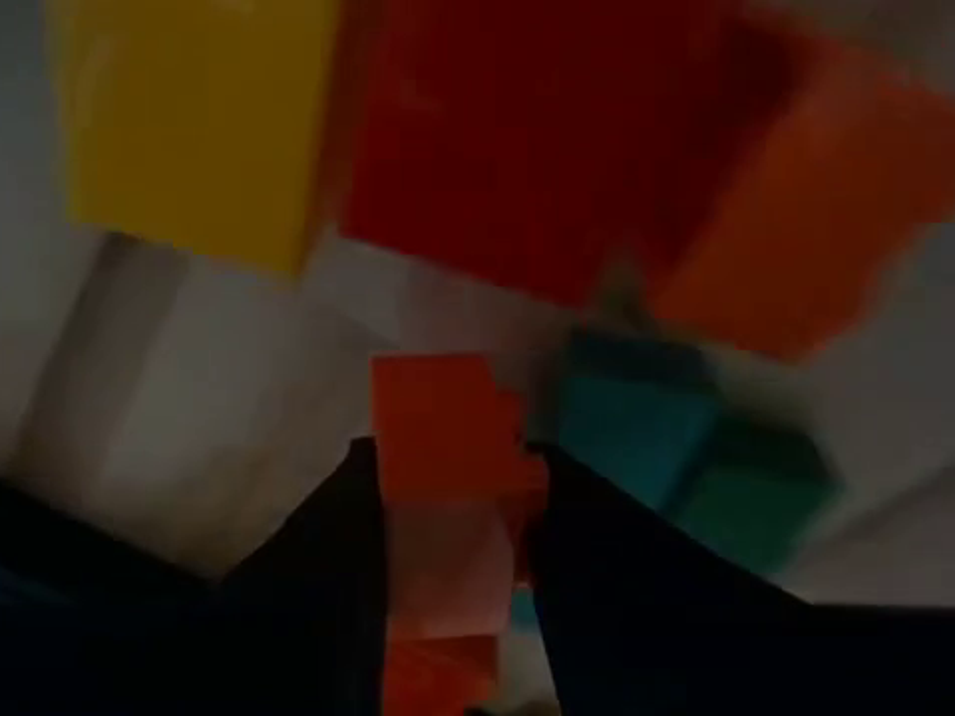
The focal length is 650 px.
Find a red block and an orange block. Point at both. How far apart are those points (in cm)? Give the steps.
Red block: at (526, 98), depth ≈ 6.7 cm
Orange block: at (874, 158), depth ≈ 6.3 cm
Difference in the image plane ≈ 3.4 cm
Depth difference = 6.7 − 6.3 = 0.4 cm
Straight-line distance = √(difference in the image plane² + depth difference²) = √(3.4² + 0.4²) = 3.4 cm
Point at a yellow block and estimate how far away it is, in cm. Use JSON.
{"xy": [190, 76], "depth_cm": 7.1}
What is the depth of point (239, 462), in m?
0.150
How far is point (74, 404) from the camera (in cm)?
14.8
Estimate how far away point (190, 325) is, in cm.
12.9
